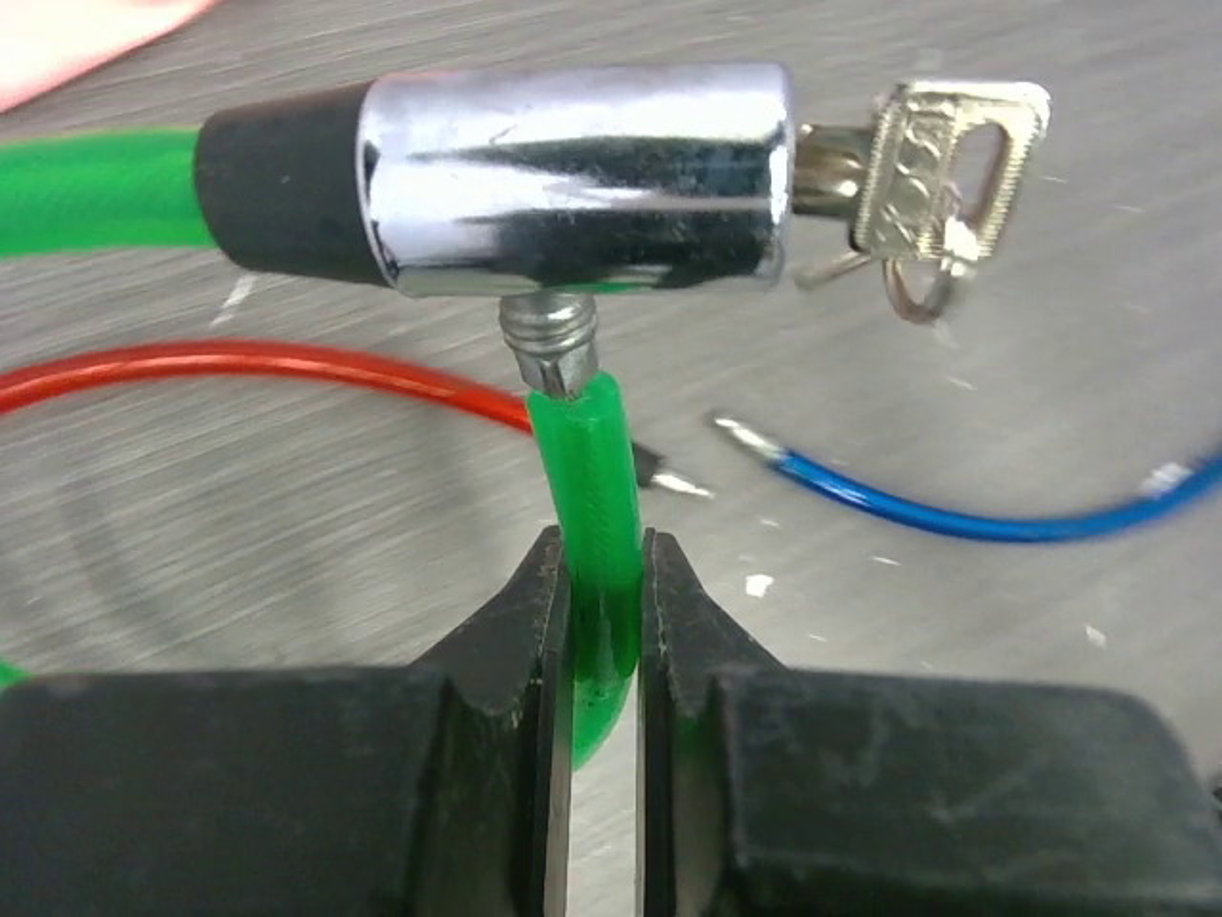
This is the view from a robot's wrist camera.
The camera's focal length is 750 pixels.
### width of the chrome cylinder near column 596, row 180? No need to be exact. Tell me briefly.
Around 0.02 m, I'd say.

### Estimate the physical length of the chrome cylinder near column 596, row 180 from the picture. No need to be exact. Tell me briefly.
Maybe 0.04 m.

